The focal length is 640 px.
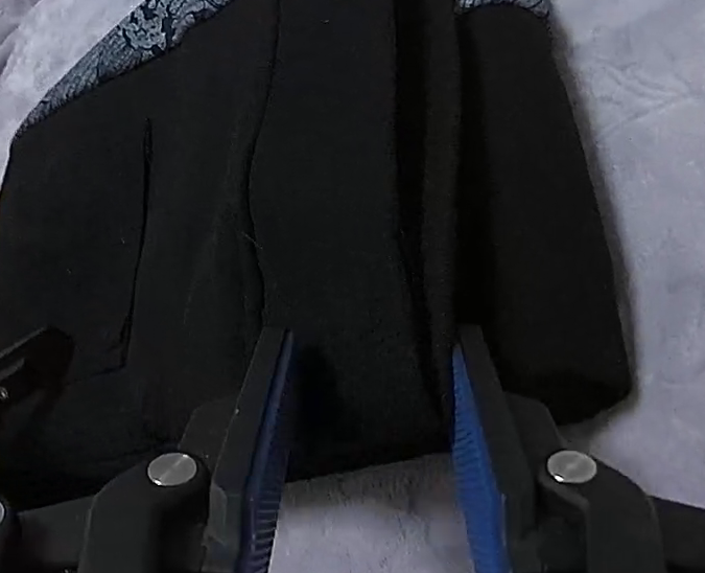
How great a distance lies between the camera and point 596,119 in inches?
6.56

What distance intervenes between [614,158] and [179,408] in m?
0.135

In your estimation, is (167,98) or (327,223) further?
(167,98)

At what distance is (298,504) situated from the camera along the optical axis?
0.606 feet

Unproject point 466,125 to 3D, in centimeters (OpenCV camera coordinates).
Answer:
(2.9, -4.0, 15.5)

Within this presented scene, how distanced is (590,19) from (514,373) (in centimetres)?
12.0

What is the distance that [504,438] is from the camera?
3.56 inches

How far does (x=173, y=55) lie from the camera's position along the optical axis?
231 mm

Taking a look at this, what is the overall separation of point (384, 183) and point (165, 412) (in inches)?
3.50

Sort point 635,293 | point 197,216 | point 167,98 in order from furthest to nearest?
point 167,98 → point 197,216 → point 635,293

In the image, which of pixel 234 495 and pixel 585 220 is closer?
pixel 234 495

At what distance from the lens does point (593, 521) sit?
0.071 m

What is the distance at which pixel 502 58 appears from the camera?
0.534 feet

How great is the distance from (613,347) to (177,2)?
20.9 cm

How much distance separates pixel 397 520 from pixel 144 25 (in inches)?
8.30

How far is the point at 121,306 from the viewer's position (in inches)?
8.09

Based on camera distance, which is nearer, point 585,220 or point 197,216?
point 585,220

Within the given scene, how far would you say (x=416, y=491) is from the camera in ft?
0.531

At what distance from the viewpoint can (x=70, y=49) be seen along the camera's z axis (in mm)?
547

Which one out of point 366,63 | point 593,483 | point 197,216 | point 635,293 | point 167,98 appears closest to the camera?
point 593,483

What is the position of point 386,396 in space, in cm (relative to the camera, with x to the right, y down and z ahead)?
(0.7, 2.4, 13.5)

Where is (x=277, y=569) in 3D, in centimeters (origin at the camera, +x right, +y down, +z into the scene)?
(-2.2, 8.5, 17.9)

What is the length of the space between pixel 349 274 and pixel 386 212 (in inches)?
0.65
